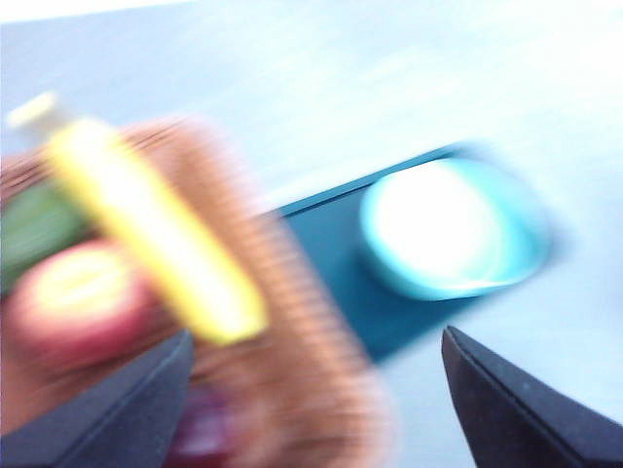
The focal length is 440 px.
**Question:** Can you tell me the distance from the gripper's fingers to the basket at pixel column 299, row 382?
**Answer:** approximately 177 millimetres

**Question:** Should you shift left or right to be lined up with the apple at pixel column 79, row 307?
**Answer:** left

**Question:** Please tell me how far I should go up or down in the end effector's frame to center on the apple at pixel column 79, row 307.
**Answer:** down: 50 millimetres

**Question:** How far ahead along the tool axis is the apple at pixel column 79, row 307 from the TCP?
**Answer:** approximately 105 millimetres

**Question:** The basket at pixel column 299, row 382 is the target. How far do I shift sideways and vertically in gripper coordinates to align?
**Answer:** left: 14 millimetres / down: 119 millimetres

